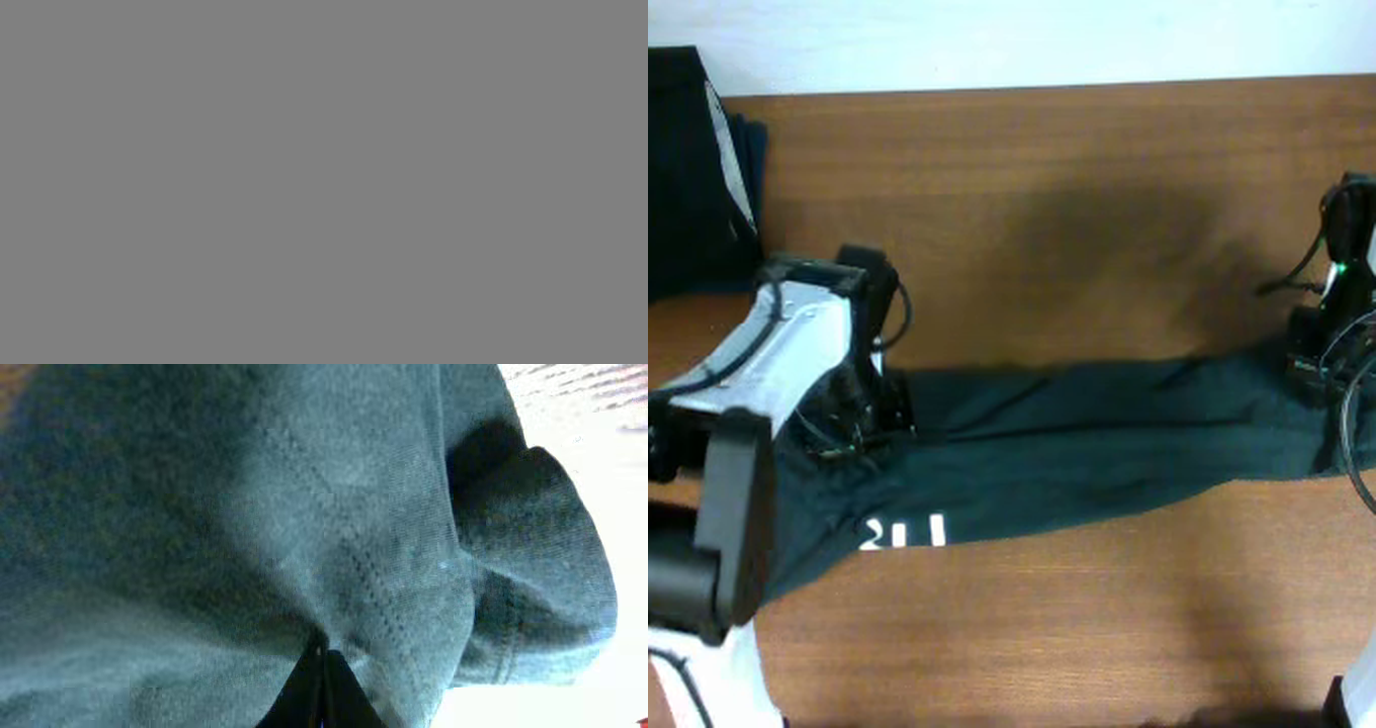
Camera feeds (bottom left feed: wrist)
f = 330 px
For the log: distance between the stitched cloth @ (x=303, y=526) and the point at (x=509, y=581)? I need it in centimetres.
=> 6.8 centimetres.
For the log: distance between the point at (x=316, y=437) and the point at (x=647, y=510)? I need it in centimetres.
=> 10.8 centimetres.
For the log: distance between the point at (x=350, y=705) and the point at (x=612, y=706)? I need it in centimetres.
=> 23.5 centimetres.
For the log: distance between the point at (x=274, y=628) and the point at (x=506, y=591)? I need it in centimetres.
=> 7.4 centimetres.
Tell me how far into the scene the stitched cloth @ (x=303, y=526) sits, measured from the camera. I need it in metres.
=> 0.088 metres.
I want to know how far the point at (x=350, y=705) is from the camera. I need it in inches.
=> 2.4 inches.
